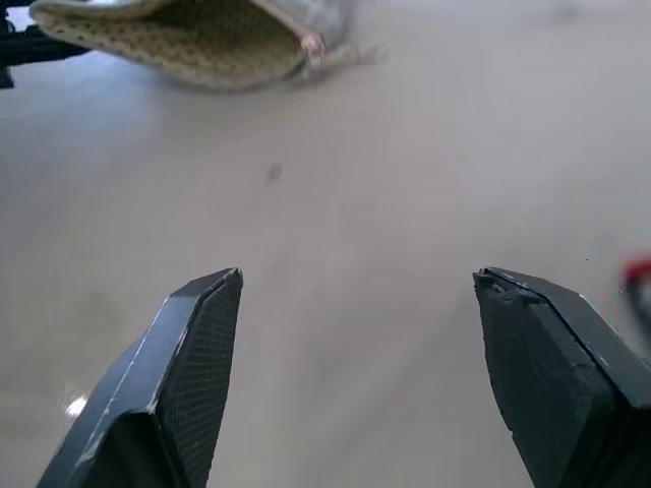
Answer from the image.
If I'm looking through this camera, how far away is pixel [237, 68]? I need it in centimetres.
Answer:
About 28.0 centimetres
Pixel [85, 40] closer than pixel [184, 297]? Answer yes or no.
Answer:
No
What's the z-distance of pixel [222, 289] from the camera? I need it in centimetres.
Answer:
About 8.6 centimetres
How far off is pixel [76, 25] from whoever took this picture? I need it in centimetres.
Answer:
About 25.6 centimetres
